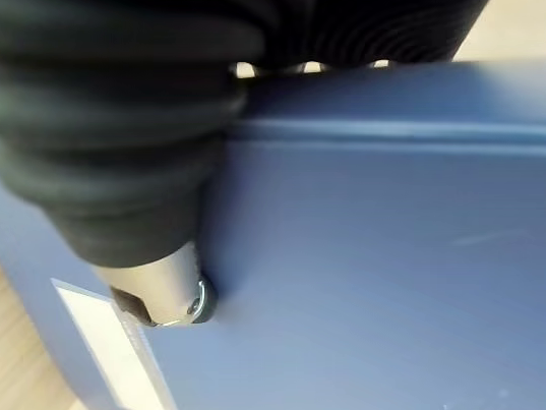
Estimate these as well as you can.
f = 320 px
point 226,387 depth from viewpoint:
128 millimeters
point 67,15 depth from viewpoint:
46 millimeters
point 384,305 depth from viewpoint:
81 millimeters
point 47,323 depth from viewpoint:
180 millimeters
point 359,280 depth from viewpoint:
80 millimeters
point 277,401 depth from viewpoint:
116 millimeters
